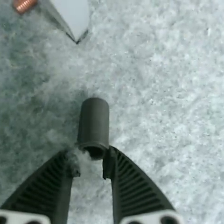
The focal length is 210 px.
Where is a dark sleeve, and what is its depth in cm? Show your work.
Position in the image: (94, 123)
Opposite edges: (93, 97), (93, 159)
Size in pixels = 159 - 97 = 62 px
Physical size ≈ 3.6 cm
Distance from the camera = focal length * physical size / size in pixels = 210 * 3.6 / 62 = 12.2 cm
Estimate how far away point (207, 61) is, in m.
0.170
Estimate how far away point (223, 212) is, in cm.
14.8
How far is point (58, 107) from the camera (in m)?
0.136
